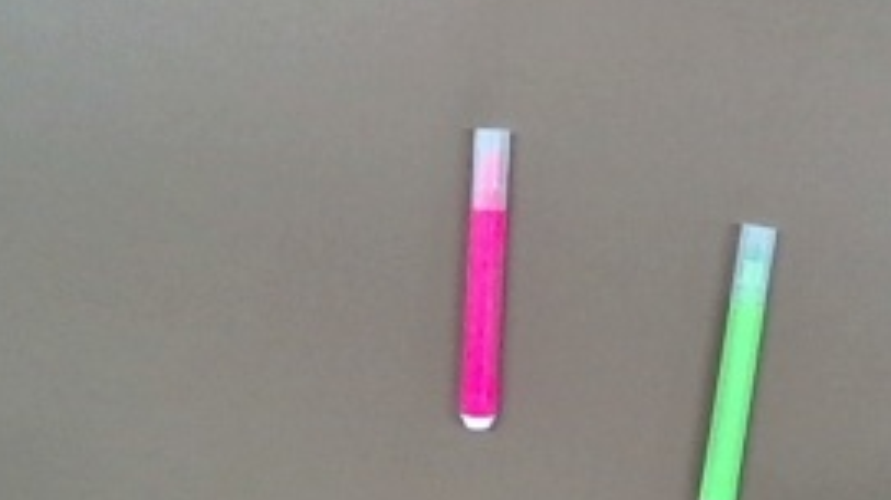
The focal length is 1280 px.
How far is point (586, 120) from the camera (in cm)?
56.0
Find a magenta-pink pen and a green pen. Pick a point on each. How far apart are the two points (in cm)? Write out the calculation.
Magenta-pink pen: pixel (491, 143), depth ≈ 55.7 cm
Green pen: pixel (754, 241), depth ≈ 55.6 cm
Offset across the image ≈ 12.2 cm
Depth offset = 55.7 - 55.6 = 0.1 cm
Total distance = √(offset across the image² + depth offset²) = √(12.2² + 0.1²) = 12.2 cm
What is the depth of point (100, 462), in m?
0.573
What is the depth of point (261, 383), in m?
0.570
